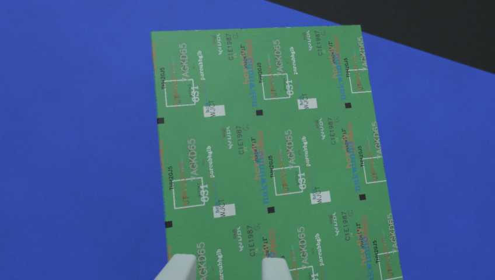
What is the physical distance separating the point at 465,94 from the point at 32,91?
1.283 ft

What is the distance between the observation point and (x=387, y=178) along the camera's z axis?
234 millimetres

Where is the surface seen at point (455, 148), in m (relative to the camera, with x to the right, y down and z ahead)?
(0.201, 0.008, 0.248)

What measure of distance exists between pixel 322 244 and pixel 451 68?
0.772 ft

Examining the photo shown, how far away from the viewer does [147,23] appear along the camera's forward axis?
221 mm

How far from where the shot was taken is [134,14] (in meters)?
0.22

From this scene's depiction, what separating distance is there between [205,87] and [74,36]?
142 millimetres

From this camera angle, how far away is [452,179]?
0.799ft

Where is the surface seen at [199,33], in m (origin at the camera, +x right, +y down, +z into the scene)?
(-0.029, -0.064, 0.155)

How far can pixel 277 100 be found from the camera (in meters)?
0.16

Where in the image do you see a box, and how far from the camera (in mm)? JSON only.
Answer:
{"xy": [272, 153], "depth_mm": 153}

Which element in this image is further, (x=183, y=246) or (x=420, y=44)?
(x=420, y=44)

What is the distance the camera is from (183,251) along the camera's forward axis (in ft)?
0.46

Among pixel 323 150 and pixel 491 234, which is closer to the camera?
pixel 323 150

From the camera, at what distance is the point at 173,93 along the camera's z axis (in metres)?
0.15

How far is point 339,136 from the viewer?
0.524 ft

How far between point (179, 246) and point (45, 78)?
176 mm
